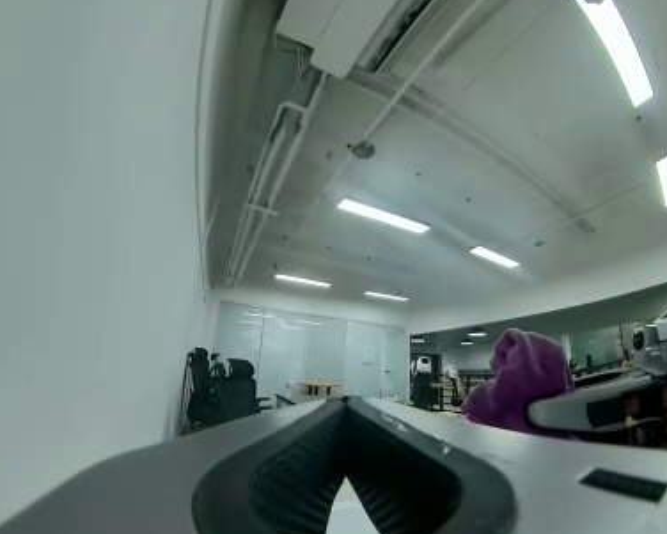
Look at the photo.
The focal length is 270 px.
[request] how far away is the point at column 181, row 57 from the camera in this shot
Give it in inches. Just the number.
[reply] 22.8
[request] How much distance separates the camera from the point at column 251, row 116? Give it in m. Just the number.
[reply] 2.361
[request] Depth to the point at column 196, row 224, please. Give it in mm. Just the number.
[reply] 1836
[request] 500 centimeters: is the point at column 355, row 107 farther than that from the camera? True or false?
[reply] false
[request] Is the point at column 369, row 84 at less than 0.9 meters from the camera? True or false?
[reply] false
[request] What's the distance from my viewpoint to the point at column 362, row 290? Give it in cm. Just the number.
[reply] 606.5
